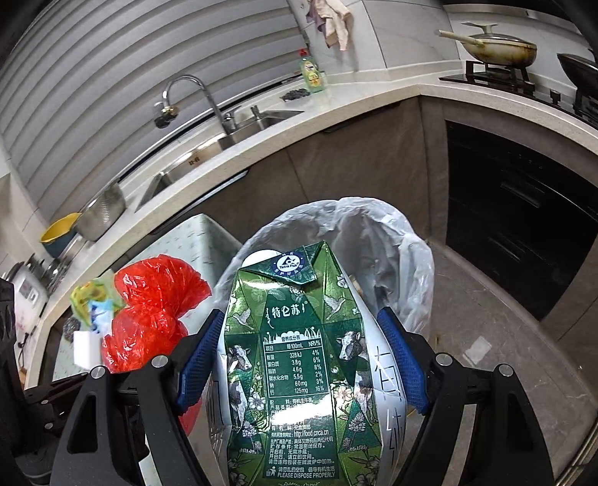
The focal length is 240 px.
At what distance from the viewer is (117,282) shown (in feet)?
0.499

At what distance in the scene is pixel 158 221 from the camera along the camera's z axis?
0.505m

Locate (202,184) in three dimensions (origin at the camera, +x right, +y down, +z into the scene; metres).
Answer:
(-0.224, -0.137, 0.512)

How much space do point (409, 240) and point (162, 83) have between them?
3.784 ft

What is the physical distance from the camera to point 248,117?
95.7cm

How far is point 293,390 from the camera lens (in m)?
0.077

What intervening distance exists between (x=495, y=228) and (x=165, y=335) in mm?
937

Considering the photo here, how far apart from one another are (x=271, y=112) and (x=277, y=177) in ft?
1.469

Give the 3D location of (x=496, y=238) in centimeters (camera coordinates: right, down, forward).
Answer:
(71.4, -2.6, 64.2)

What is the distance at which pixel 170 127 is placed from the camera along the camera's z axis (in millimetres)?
891

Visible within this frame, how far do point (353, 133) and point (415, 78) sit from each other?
0.417 m

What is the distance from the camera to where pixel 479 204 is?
65.6cm

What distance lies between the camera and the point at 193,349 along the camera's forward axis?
0.081 m

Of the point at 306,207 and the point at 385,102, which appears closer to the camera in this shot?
the point at 306,207

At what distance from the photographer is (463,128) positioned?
54.5 centimetres

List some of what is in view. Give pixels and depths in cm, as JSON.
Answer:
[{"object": "lined trash bin", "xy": [377, 239], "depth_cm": 30.3}, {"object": "green milk carton", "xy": [297, 362], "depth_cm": 8.3}]

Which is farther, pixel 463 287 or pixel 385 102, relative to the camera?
pixel 463 287
